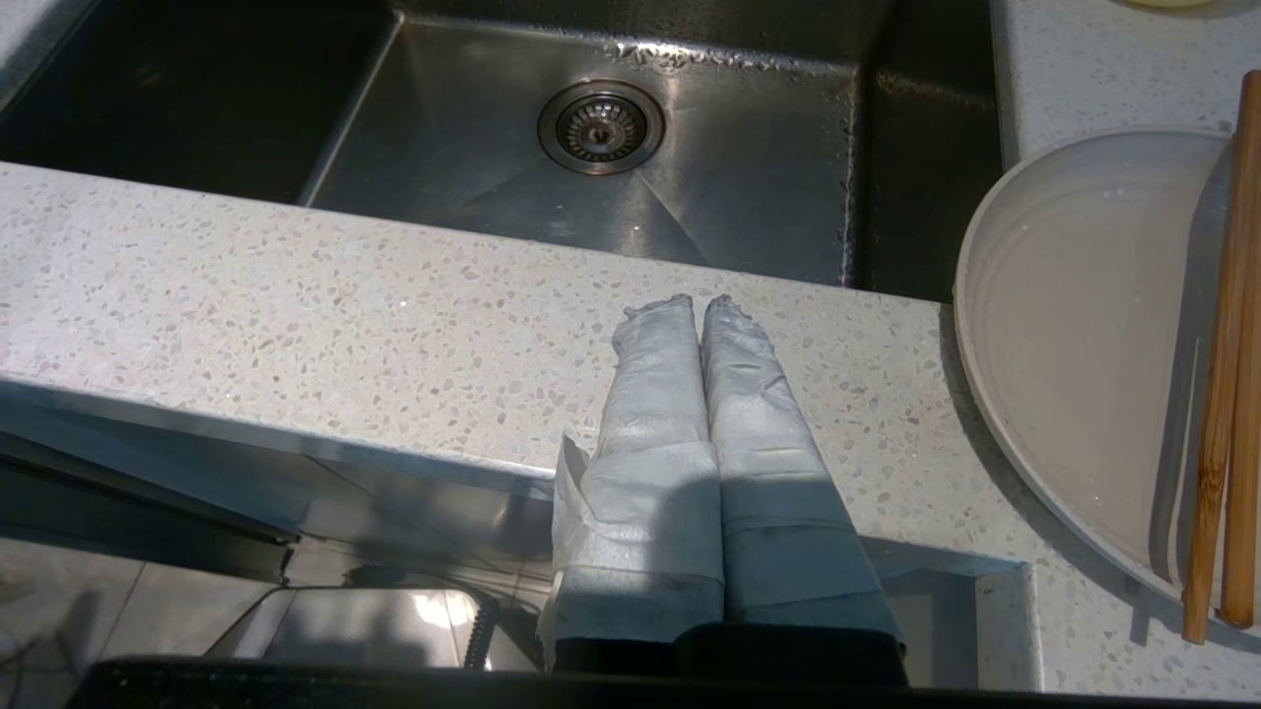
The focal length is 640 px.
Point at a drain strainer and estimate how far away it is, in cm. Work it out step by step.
Position in the image: (602, 121)
Edge pixels: (538, 127), (662, 127)
Size in pixels = 662 - 538 = 124 px
Actual size ~ 11.7 cm
Distance = focal length * actual size / size in pixels = 640 * 11.7 / 124 = 60.4 cm
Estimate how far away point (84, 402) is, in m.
0.26
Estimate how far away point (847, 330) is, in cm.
25.7
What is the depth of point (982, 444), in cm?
23.7
